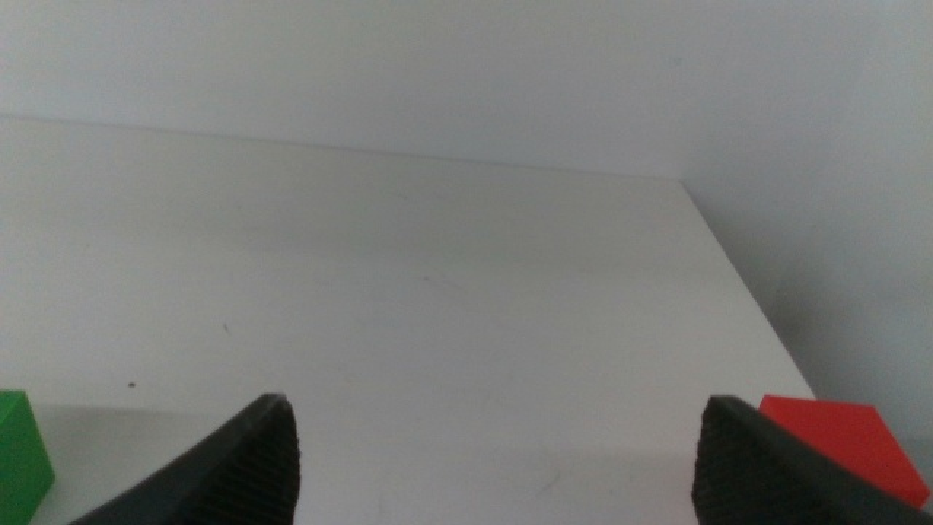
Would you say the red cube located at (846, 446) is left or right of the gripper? right
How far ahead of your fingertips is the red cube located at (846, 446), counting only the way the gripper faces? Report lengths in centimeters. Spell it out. thirteen centimetres
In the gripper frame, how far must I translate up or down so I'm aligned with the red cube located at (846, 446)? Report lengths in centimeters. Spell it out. down ten centimetres
